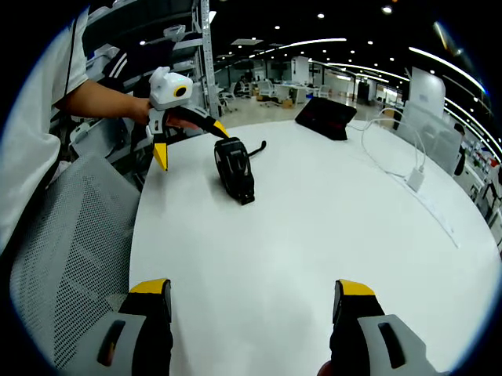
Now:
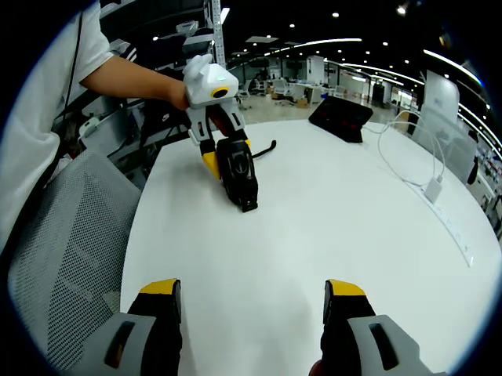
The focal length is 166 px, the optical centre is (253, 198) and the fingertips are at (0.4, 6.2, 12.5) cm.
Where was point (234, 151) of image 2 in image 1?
[232, 150]
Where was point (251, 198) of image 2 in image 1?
[248, 192]
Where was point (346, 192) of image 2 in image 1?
[333, 185]
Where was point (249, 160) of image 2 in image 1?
[245, 158]
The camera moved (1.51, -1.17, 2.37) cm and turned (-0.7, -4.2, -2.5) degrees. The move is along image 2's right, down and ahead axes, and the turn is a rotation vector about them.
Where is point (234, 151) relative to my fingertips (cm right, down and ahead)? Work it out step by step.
Same point in image 1: (232, 150)
Lens distortion: too large to triangulate
Depth ≈ 22.2 cm
Right of the camera ≈ -2.7 cm
Down from the camera ≈ -6.5 cm
Offset = (right, down, depth) - fingertips = (-2.7, -6.5, 22.2) - (0.4, 6.2, 12.5) = (-3.1, -12.7, 9.7) cm
Between the fingers? no
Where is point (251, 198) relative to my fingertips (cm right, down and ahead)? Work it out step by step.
Same point in image 1: (248, 192)
Lens distortion: small
Corrected for the turn = (248, 192) rotated by (0.7, 4.2, 2.5) degrees = (260, 190)
Parallax in x = 260 - 251 = 9 px, too small to triangulate
Depth ≈ 23.8 cm
Right of the camera = (x - centre x) × depth / focal length = (251 - 253) × 23.8 / 166 = -0.3 cm
Down from the camera = (y - centre y) × depth / focal length = (198 - 198) × 23.8 / 166 = 0.0 cm
Offset = (right, down, depth) - fingertips = (-0.3, 0.0, 23.8) - (0.4, 6.2, 12.5) = (-0.7, -6.2, 11.3) cm
Between the fingers? no
